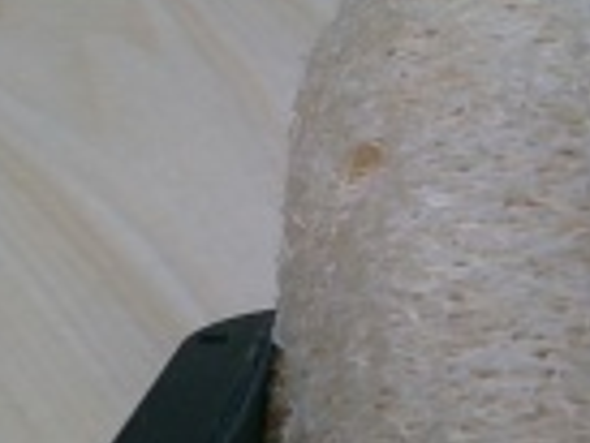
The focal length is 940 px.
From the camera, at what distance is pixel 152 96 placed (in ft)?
0.666

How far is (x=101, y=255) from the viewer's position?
182 mm

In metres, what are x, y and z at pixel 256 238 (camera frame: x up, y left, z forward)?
(-0.004, 0.007, 0.181)

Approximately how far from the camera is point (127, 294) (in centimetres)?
17.7

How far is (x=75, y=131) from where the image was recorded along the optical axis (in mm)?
200

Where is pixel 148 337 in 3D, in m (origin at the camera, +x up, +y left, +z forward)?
(-0.021, 0.026, 0.171)

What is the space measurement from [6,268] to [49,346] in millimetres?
20

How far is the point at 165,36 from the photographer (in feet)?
0.696

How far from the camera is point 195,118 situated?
199mm

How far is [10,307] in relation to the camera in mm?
178

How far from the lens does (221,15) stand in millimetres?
214

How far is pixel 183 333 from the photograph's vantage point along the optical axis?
0.171m

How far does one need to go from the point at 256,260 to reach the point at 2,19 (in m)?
0.087

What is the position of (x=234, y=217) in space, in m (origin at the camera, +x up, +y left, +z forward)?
(0.001, 0.011, 0.184)
